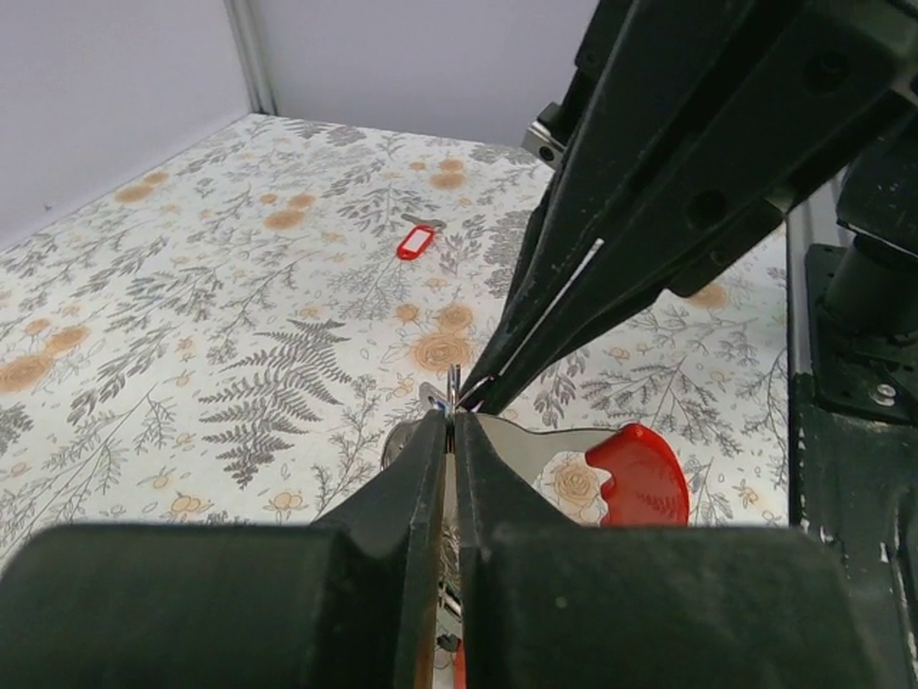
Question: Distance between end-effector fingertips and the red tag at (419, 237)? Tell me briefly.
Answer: Something like 39.5 cm.

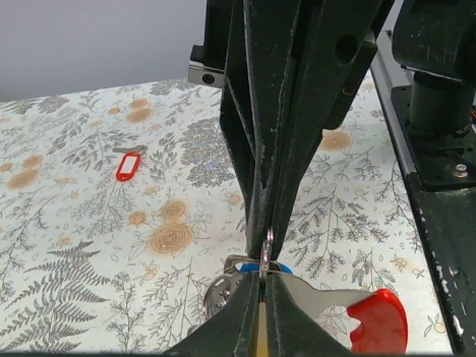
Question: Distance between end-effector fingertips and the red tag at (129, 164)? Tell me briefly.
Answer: Something like 39.3 cm.

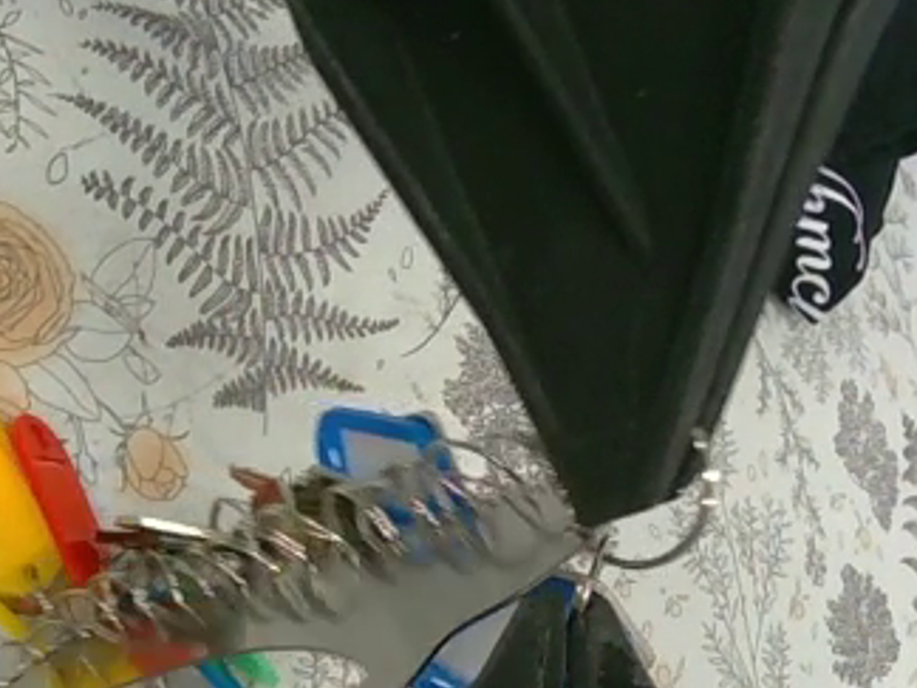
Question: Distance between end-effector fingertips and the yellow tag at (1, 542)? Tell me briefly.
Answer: Something like 12.7 cm.

